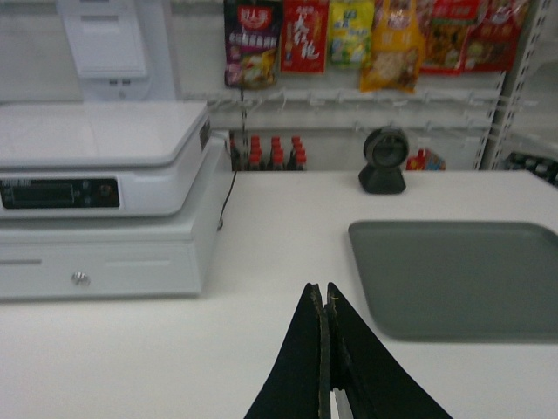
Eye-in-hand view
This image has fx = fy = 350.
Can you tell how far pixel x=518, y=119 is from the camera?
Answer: 49.6 in
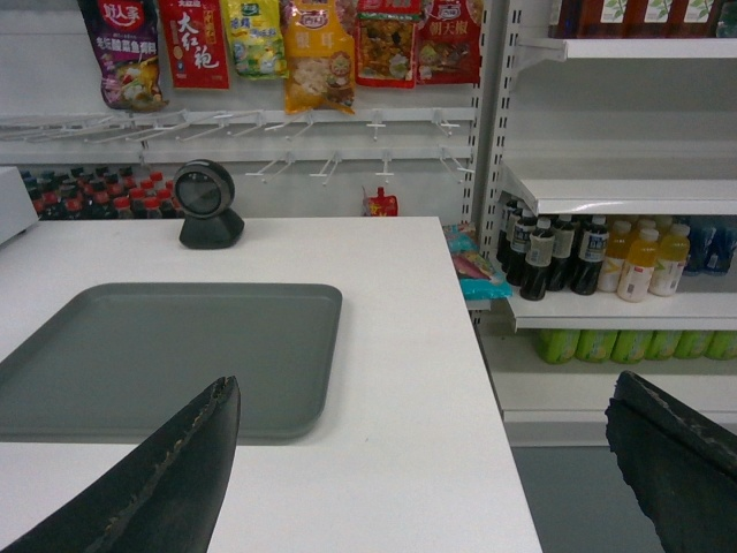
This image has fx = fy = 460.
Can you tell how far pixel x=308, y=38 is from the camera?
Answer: 41.5 in
